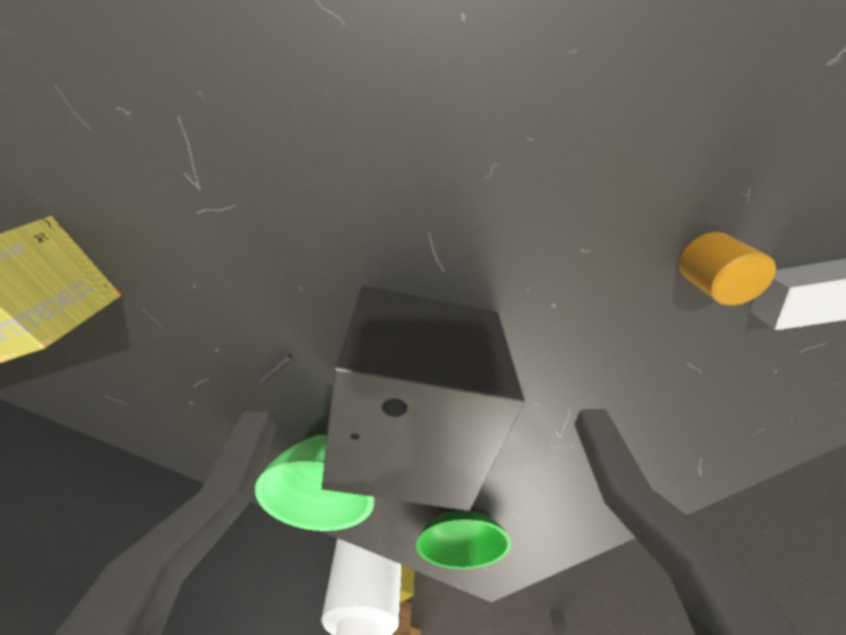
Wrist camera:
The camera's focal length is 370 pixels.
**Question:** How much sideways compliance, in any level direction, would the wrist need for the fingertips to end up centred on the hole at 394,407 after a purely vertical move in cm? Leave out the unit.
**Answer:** 2.8

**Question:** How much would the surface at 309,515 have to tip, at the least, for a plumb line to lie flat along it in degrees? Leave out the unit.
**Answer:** 17

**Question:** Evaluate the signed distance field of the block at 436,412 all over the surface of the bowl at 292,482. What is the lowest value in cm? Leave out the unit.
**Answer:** 2.7

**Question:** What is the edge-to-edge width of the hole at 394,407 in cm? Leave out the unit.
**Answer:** 1.2

